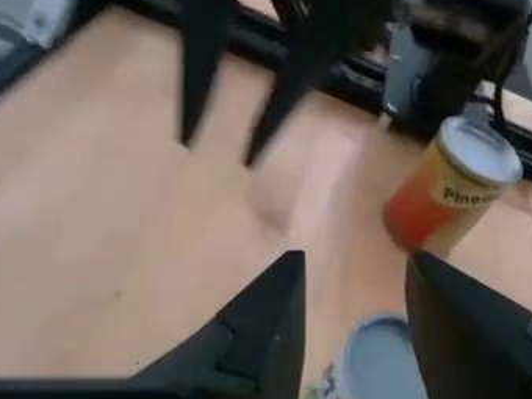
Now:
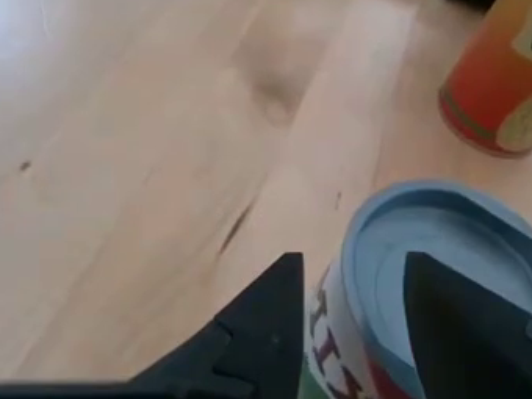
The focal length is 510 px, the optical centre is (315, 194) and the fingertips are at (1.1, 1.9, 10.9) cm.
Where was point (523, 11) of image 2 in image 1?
[436, 175]
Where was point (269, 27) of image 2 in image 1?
[262, 166]
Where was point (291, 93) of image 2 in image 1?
[281, 221]
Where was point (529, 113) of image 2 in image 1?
[443, 234]
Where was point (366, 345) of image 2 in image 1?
out of view
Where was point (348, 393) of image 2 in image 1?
out of view
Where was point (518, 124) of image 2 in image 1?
[436, 240]
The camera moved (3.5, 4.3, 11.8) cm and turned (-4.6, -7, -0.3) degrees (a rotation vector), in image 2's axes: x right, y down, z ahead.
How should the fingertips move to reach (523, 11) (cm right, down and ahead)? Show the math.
Match in image 1: (436, 175)
Lens distortion: small
With the camera's turn undone = (436, 175) rotated by (4.6, 7, 0.3) degrees = (505, 133)
Shift in y = 133 - 11 = 122 px
Pixels from centre = 133 - 194 = -61 px
Depth = (focal length * move down - pixels from centre * move ahead) / shift = (510 * 4.3 - (-61) * 11.8) / 122 = (2193 - (-719.8)) / 122 = 2912.8 / 122 = 23.9 cm
Right of the camera = (x - centre x) * depth / focal length = (523 - 315) * 23.9 / 510 = 9.7 cm
Down from the camera = (y - centre y) * depth / focal length = (11 - 194) * 23.9 / 510 = -8.6 cm
Offset = (right, down, depth) - fingertips = (9.7, -8.6, 23.9) - (1.1, 1.9, 10.9) = (8.6, -10.5, 13.0) cm
Between the fingers? no
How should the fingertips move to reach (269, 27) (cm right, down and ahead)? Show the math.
Match in image 1: (262, 166)
Lens distortion: small
With the camera's turn undone = (262, 166) rotated by (4.6, 7, 0.3) degrees = (325, 125)
Shift in y = 125 - 27 = 98 px
Pixels from centre = 125 - 194 = -69 px
Depth = (focal length * move down - pixels from centre * move ahead) / shift = (510 * 4.3 - (-69) * 11.8) / 98 = (2193 - (-814.2)) / 98 = 3007.2 / 98 = 30.7 cm
Right of the camera = (x - centre x) * depth / focal length = (269 - 315) * 30.7 / 510 = -2.8 cm
Down from the camera = (y - centre y) * depth / focal length = (27 - 194) * 30.7 / 510 = -10.1 cm
Offset = (right, down, depth) - fingertips = (-2.8, -10.1, 30.7) - (1.1, 1.9, 10.9) = (-3.9, -12.0, 19.8) cm
Between the fingers? no
